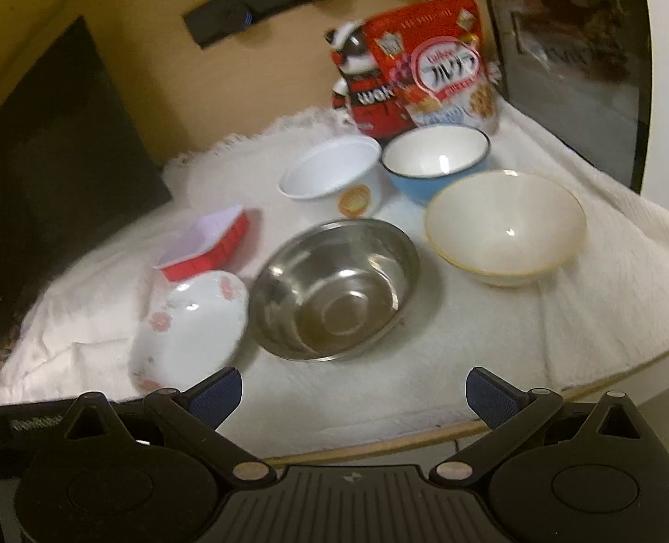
The range from the camera to the point at (96,425) is 6.6 cm.
Of the pair the point at (524,482) and the point at (458,439), the one farther out is the point at (458,439).
distance from the point at (102,256) to the point at (96,425) is roughly 72.9 cm
The point at (362,159) sits 48.5 cm from the camera.
Between the point at (458,197) and the point at (102,256), the one closer to the camera is the point at (458,197).
Relative to the camera, the point at (139,381) sits at a depth of 34.7 cm.
The distance separating the point at (458,197) and the point at (524,482) is roughly 33.9 cm.
